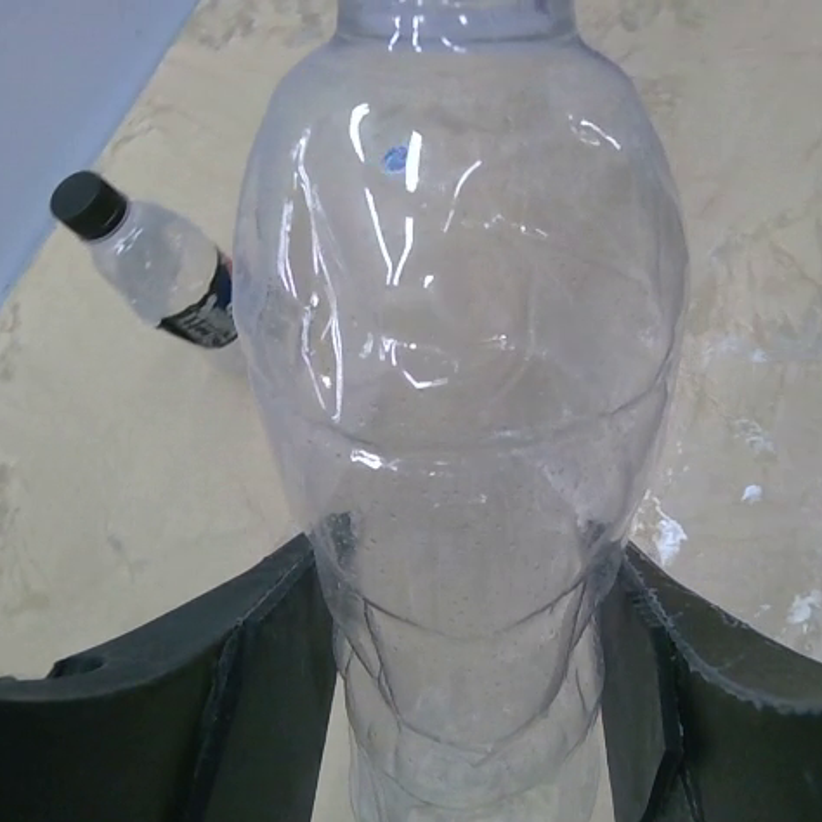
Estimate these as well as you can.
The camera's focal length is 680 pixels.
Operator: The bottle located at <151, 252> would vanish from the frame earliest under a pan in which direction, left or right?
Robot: right
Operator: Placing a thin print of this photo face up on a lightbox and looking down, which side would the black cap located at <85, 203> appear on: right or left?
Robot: left
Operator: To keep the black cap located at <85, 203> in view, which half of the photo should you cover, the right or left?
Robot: right
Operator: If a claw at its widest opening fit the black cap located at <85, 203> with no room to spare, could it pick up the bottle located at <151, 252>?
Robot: no
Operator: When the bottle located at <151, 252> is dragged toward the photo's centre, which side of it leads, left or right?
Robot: right
